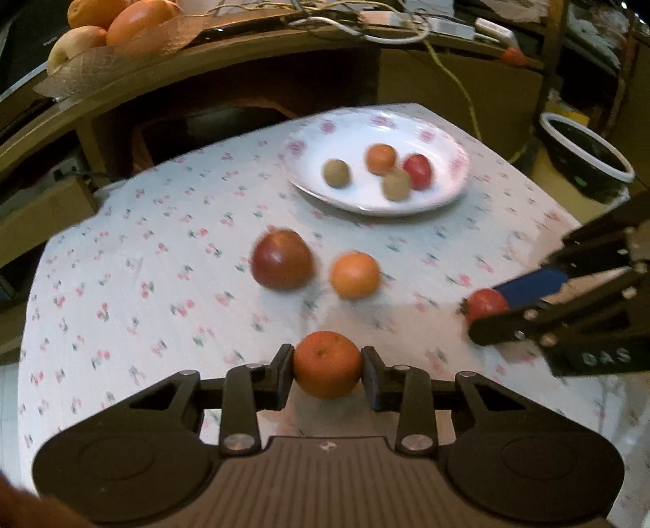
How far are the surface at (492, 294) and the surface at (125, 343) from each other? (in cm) 24.8 cm
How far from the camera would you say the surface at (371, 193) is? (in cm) 25.9 cm
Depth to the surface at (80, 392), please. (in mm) 154 mm
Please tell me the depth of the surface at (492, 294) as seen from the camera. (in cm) 16.1 cm
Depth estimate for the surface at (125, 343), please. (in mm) 182 mm
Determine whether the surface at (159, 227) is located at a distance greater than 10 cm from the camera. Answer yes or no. yes
